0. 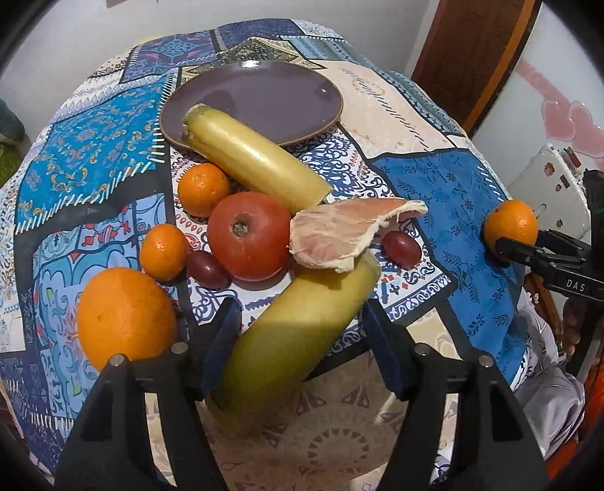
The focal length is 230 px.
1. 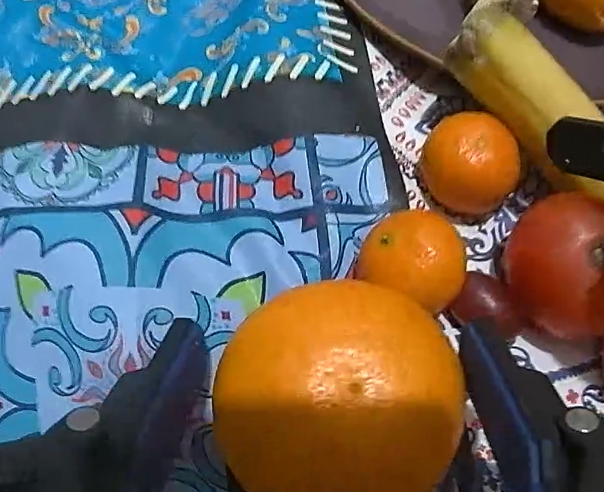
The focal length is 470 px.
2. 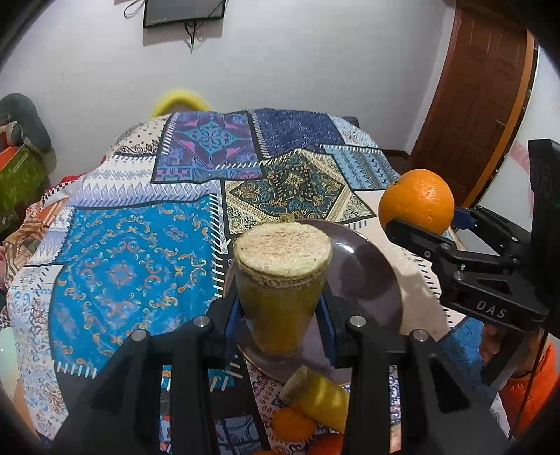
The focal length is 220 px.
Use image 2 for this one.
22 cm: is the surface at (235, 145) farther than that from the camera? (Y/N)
Y
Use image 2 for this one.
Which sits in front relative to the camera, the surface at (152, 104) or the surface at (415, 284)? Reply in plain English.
In the depth comparison of the surface at (152, 104) and the surface at (415, 284), the closer one is the surface at (415, 284).
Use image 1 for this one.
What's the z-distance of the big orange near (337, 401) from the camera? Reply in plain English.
From the lens, the big orange near (337, 401) is about 9.4 cm away.
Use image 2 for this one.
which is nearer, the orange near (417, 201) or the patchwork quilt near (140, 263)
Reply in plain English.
Weighing the orange near (417, 201) against the patchwork quilt near (140, 263) for camera distance, the nearer is the orange.
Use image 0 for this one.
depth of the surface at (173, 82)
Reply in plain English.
The camera sees the surface at (173, 82) at a depth of 24.5 cm.
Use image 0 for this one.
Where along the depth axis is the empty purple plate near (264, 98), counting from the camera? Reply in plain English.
From the lens, the empty purple plate near (264, 98) is about 22.0 cm away.
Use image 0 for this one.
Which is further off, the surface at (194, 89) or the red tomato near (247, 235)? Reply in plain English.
Looking at the surface at (194, 89) and the red tomato near (247, 235), the one further back is the surface at (194, 89).
